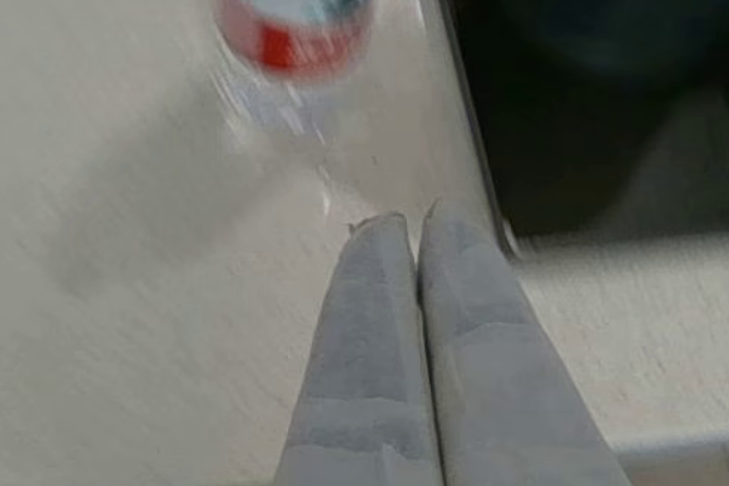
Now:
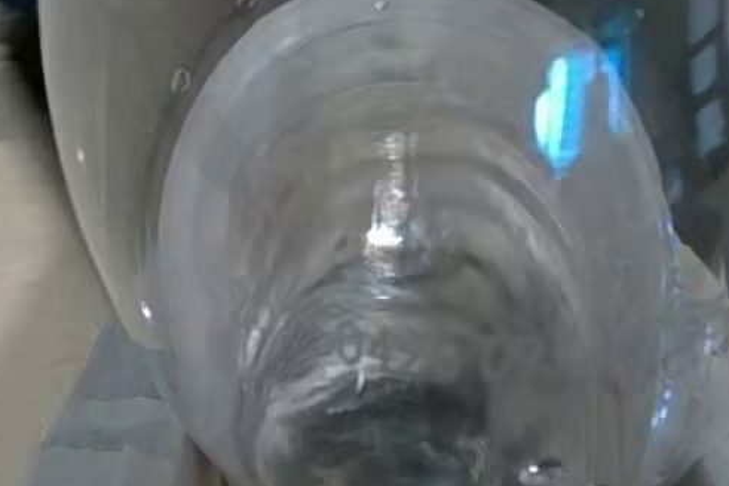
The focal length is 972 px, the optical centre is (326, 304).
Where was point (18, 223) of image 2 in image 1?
out of view
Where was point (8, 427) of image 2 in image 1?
[350, 72]
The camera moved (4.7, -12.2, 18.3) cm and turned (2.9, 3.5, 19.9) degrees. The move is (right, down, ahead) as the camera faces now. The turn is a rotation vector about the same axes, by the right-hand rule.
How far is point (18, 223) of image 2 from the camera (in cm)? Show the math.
In image 1: out of view, so can't triangulate
Estimated depth ≈ 33.6 cm
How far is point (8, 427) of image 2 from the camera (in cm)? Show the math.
In image 1: (350, 72)
Lens distortion: small
With the camera's turn undone = (350, 72) rotated by (-2.9, -3.5, -19.9) degrees = (220, 138)
Parallax in y = 138 − 427 = -289 px
Pixels from centre = 138 − 304 = -166 px
Depth = (focal length × move down − pixels from centre × move ahead) / parallax = (972 × (-12.2) − (-166) × 18.3) / (-289) = (-11858.4 − (-3037.8)) / (-289) = -8820.6 / (-289) = 30.5 cm
